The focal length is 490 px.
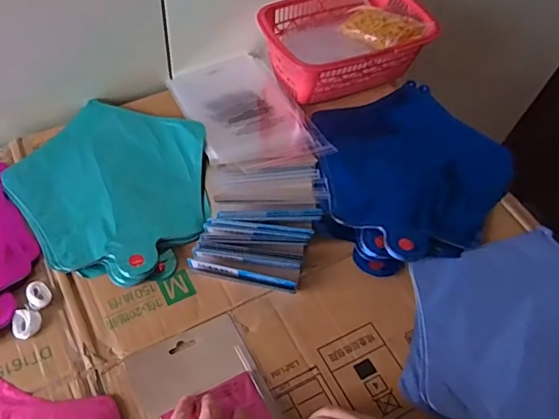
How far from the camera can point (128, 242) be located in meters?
0.508

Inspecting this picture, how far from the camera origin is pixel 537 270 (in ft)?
1.852

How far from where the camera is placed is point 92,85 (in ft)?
2.175

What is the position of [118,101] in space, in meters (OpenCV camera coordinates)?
(-0.231, -0.153, 0.683)

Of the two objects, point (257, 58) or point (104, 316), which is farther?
point (257, 58)

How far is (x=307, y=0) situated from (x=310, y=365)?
49.7 centimetres

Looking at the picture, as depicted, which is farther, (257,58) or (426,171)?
(257,58)

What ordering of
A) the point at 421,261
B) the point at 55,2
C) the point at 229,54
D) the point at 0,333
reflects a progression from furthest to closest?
the point at 229,54
the point at 55,2
the point at 421,261
the point at 0,333

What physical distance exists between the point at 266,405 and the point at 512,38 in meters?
1.098

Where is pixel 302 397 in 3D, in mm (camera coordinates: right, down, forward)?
(22, 182, 459)

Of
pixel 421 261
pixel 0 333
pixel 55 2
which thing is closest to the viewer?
pixel 0 333

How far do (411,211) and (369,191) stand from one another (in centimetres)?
5.3

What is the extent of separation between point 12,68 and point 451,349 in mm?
616

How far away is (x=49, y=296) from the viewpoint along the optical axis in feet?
1.565

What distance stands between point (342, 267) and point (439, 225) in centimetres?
11.9

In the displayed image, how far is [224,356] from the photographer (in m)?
0.469

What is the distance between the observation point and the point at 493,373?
1.627 feet

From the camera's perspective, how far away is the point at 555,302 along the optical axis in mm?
548

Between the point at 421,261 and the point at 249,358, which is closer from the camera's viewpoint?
the point at 249,358

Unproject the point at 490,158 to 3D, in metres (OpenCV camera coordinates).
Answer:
(0.247, -0.057, 0.622)

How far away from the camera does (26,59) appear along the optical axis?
61.1 cm

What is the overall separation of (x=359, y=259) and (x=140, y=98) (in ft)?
1.250

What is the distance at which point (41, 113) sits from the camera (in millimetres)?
644
